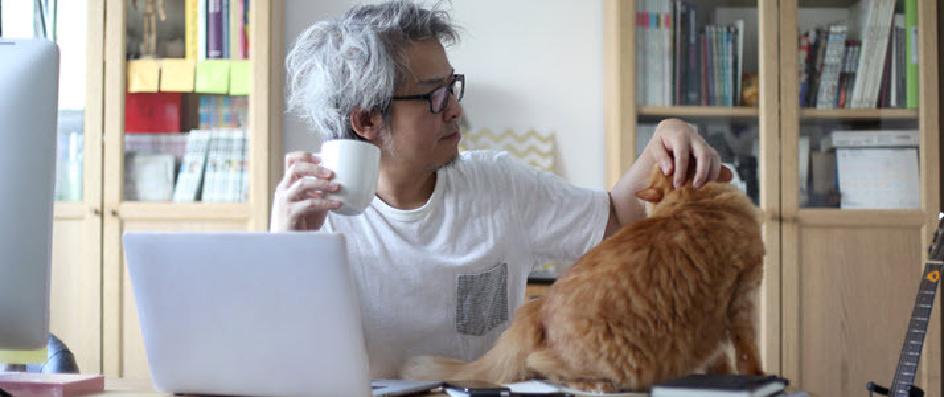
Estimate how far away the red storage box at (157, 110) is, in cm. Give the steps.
Edge pixels: (124, 113), (181, 113)
Real size ≈ 19.0 cm
Size in pixels = 181 − 124 = 57 px
Focal length ≈ 710 px
Depth = focal length × real size / size in pixels = 710 × 19.0 / 57 = 236.7 cm
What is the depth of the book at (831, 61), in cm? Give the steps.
Edge pixels: (837, 25), (825, 108)
Real size ≈ 27.4 cm
Size in pixels = √((837 − 825)² + (108 − 25)²) = 84 px
Depth = focal length × real size / size in pixels = 710 × 27.4 / 84 = 231.6 cm
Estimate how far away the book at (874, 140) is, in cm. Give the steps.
Edge pixels: (829, 139), (919, 138)
Real size ≈ 29.1 cm
Size in pixels = √((919 − 829)² + (139 − 138)²) = 90 px
Depth = focal length × real size / size in pixels = 710 × 29.1 / 90 = 229.6 cm
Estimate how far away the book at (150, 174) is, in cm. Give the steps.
Edge pixels: (124, 177), (175, 177)
Real size ≈ 16.6 cm
Size in pixels = 175 − 124 = 51 px
Depth = focal length × real size / size in pixels = 710 × 16.6 / 51 = 231.1 cm
